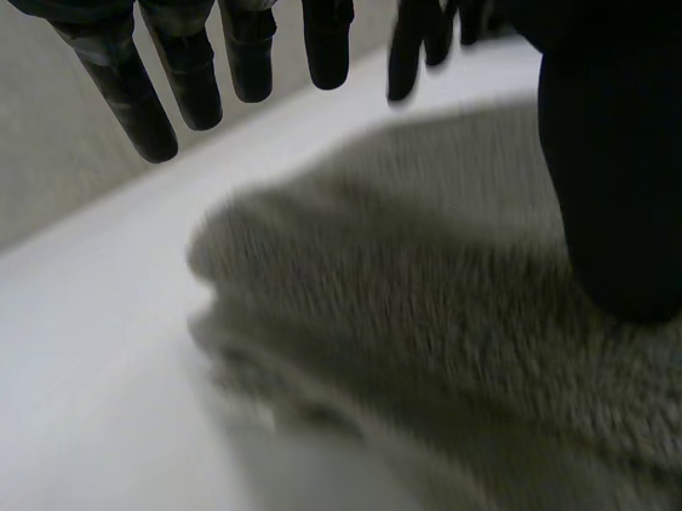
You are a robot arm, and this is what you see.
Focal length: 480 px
Quick check: how far is the surface at (26, 246) from the surface at (198, 158)? Roughly is fine.
23cm
Estimate the camera's range to the surface at (26, 246). Roughly is fine.
57cm
how far away is the surface at (91, 290) from the surface at (47, 463)
Roughly is fine.
18cm
